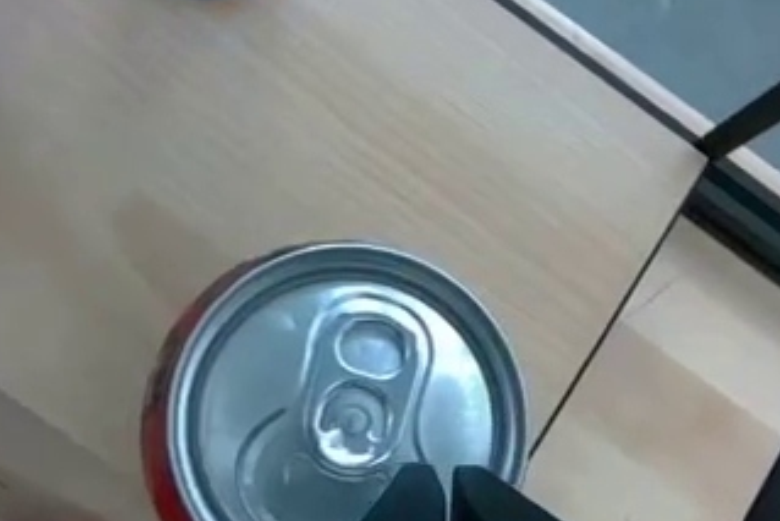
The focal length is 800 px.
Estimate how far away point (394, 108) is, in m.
0.256
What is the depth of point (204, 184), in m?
0.243
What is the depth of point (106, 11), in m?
0.246
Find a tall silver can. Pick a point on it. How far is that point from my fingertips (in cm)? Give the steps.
Where the fingertips would meet: at (463, 506), depth ≈ 10.9 cm
Tall silver can: at (338, 375), depth ≈ 11.8 cm
Forward = object depth - fingertip depth = 11.8 - 10.9 = 0.9 cm
Right of the fingertips ≈ -1.8 cm
Down from the fingertips ≈ -1.8 cm
Straight-line distance = √(forward² + right² + down²) = √(0.9² + (-1.8)² + (-1.8)²) = 2.7 cm
